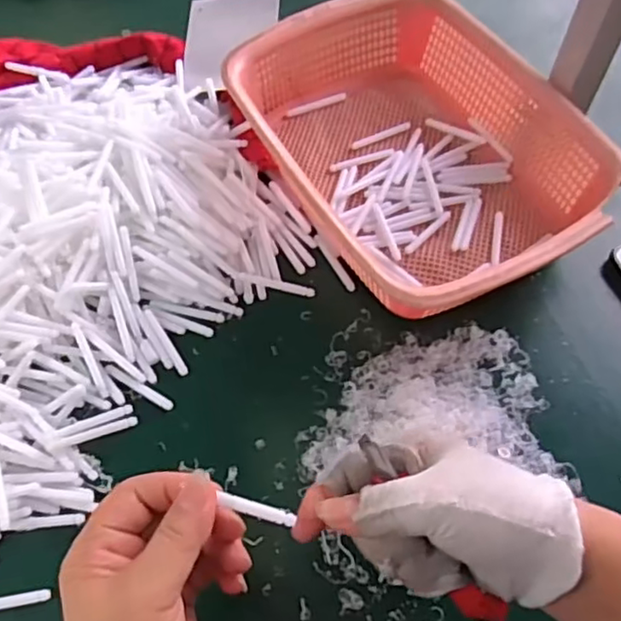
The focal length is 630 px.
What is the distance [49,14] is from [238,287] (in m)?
0.449

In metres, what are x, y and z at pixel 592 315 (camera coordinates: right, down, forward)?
(0.213, 0.004, 0.473)

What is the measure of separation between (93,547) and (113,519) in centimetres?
1.5

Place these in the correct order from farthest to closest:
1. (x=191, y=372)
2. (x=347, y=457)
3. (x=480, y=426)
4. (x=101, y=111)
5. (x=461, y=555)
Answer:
1. (x=101, y=111)
2. (x=191, y=372)
3. (x=480, y=426)
4. (x=347, y=457)
5. (x=461, y=555)

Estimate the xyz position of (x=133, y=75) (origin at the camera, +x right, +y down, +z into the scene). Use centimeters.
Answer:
(-16.4, -21.8, 58.4)

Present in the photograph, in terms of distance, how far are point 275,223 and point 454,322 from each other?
162 millimetres

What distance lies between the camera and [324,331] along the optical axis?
46.6cm

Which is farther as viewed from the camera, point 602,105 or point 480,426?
point 602,105

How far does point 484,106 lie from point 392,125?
80 millimetres

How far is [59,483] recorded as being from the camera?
1.326ft

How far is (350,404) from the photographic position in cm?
42.3

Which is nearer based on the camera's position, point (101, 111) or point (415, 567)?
point (415, 567)

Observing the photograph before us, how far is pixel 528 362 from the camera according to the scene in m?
0.446

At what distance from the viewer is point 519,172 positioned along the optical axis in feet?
1.749

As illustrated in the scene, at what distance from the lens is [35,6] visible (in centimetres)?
69.9

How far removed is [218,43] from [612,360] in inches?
17.11

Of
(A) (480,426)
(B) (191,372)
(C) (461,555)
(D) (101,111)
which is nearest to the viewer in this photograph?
(C) (461,555)

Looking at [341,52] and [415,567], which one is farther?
[341,52]

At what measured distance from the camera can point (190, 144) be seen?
0.518m

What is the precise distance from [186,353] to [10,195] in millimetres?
174

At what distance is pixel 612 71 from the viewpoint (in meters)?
0.587

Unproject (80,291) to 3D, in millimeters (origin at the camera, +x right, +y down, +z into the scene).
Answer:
(-168, -14, 459)

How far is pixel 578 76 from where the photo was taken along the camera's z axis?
48.5cm
